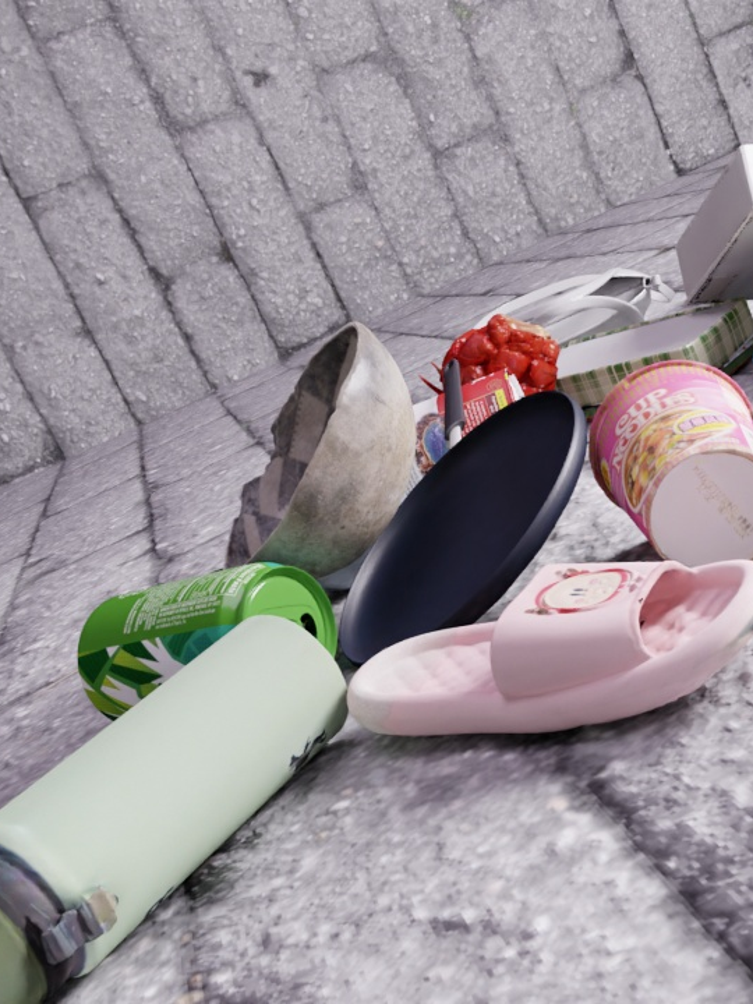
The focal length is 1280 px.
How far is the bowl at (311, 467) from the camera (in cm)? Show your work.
Edges: (360, 322), (237, 565)
True span ≈ 17.3 cm
Apparent span = √((360 - 237)² + (565 - 322)²) = 272 px
Distance = focal length × true span / apparent span = 1280 × 17.3 / 272 = 81.4 cm
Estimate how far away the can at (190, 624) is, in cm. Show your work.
Edges: (78, 671), (329, 597)
True span ≈ 15.4 cm
Apparent span = √((329 - 78)² + (671 - 597)²) = 262 px
Distance = focal length × true span / apparent span = 1280 × 15.4 / 262 = 75.2 cm
